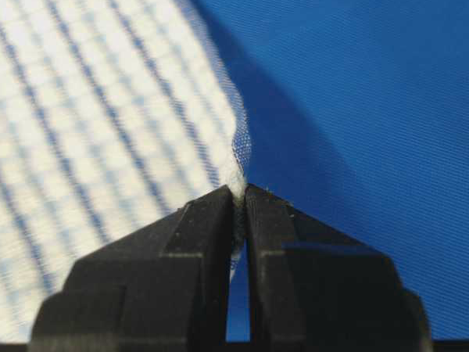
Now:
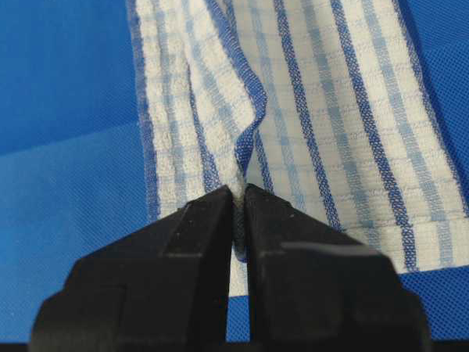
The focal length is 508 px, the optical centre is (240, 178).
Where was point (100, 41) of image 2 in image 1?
out of view
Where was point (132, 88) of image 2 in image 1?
out of view
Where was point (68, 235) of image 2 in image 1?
out of view
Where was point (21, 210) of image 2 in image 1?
out of view
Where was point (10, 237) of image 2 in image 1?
out of view
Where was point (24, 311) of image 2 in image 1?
out of view
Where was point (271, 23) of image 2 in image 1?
out of view
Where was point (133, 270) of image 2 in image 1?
on the gripper
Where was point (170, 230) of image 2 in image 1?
on the gripper
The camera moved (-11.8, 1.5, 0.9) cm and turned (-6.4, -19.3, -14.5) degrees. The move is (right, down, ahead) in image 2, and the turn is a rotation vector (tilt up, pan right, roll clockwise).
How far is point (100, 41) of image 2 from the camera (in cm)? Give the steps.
Match in image 1: out of view, so can't triangulate
Depth by eye ≈ 26.1 cm
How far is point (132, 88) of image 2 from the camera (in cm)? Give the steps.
Match in image 1: out of view, so can't triangulate
Depth by eye ≈ 24.7 cm
